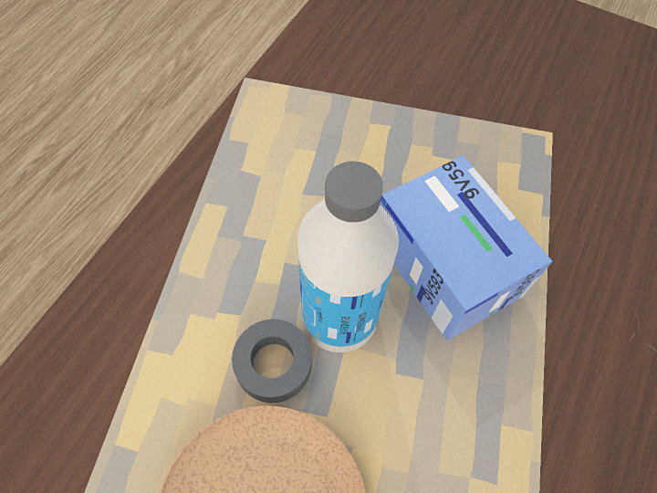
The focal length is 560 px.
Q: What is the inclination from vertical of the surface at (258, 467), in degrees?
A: ~90 deg
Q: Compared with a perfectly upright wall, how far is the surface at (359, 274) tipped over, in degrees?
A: ~25 deg
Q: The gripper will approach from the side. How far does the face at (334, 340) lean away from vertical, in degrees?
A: ~0 deg
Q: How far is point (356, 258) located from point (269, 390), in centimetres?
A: ~14.7 centimetres
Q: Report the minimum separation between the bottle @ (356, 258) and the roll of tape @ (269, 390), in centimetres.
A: ~0.5 centimetres
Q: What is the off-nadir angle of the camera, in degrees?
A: ~28 deg
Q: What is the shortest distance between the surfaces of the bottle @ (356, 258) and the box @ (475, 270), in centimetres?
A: ~3.3 centimetres
